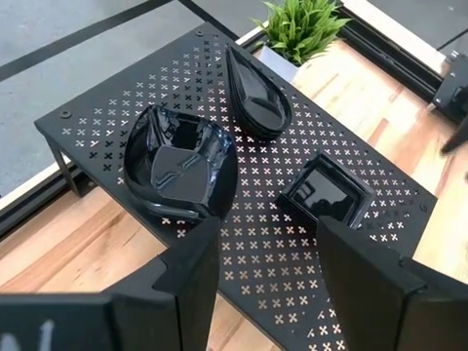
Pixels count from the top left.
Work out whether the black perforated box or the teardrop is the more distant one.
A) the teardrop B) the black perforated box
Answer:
A)
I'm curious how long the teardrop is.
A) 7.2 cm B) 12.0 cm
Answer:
A)
